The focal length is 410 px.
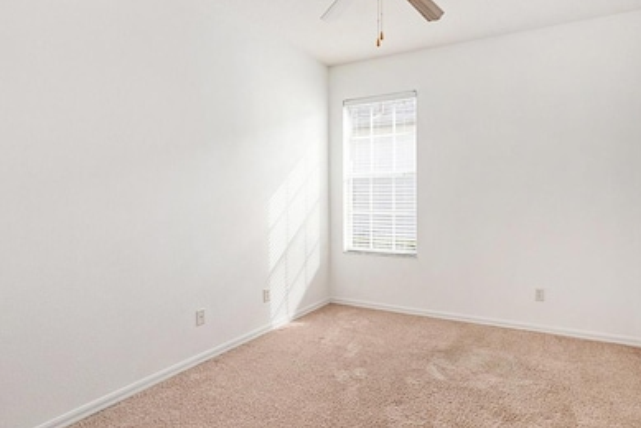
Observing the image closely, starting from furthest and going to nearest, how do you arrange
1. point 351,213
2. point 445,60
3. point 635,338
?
point 351,213 → point 445,60 → point 635,338

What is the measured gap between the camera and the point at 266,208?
3880mm

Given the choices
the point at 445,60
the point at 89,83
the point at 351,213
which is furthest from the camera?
the point at 351,213

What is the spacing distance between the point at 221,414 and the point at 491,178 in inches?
116

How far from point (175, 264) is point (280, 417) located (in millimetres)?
1306

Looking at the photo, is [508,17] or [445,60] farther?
[445,60]

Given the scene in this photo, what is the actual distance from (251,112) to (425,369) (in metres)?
2.54

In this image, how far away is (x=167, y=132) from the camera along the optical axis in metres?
3.01

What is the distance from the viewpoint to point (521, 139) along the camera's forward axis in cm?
359

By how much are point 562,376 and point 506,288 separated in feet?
3.67

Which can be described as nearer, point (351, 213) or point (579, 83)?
point (579, 83)

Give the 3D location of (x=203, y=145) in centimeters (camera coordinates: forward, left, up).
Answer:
(327, 86, 53)

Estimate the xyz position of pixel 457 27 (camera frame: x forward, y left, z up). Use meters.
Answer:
(3.50, -1.22, 1.66)

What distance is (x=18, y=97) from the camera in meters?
2.27

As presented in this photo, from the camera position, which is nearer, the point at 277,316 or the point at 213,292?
the point at 213,292

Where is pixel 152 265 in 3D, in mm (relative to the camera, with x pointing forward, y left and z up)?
(2933, 1096, -342)

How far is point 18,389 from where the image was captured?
2299mm

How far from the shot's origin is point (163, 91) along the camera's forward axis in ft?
9.79

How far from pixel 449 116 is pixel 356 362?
2.47m

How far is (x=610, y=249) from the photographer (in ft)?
10.6

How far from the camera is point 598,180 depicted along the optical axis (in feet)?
10.6

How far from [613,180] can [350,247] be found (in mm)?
2676

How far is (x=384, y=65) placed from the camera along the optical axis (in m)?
4.33
